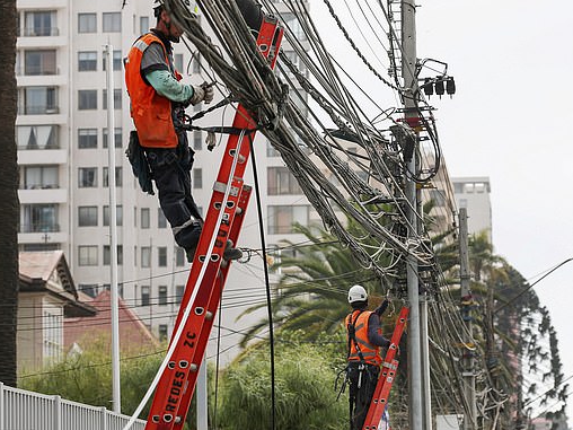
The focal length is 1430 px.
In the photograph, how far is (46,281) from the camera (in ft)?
193

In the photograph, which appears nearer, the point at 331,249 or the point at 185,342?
the point at 185,342

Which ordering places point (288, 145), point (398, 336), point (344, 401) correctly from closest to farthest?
point (288, 145)
point (398, 336)
point (344, 401)

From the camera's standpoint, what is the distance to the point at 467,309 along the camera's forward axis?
118 ft

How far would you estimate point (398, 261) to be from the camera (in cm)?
2252

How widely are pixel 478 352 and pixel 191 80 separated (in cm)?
3544

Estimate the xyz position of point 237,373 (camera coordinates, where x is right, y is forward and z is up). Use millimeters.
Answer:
(-1402, 40948, -4513)

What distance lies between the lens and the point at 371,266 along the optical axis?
19699 mm

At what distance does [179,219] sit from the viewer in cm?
991

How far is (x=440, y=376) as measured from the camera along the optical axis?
3198 centimetres

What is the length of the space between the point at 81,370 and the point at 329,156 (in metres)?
30.5

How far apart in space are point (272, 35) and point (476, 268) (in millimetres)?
51899

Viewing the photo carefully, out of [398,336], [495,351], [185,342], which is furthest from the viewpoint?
[495,351]

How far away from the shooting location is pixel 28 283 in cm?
5748

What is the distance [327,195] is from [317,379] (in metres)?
25.3

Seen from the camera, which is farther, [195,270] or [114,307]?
[114,307]

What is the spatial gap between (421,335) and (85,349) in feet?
85.3

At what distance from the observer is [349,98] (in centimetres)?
1781

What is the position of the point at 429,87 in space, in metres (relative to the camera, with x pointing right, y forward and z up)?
(2.56, 25.64, 2.29)

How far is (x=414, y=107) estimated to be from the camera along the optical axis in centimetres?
2382

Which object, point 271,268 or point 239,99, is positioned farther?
point 271,268

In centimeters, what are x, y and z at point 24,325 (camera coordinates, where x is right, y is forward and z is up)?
(-1094, 5984, -461)

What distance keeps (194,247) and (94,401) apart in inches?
1342
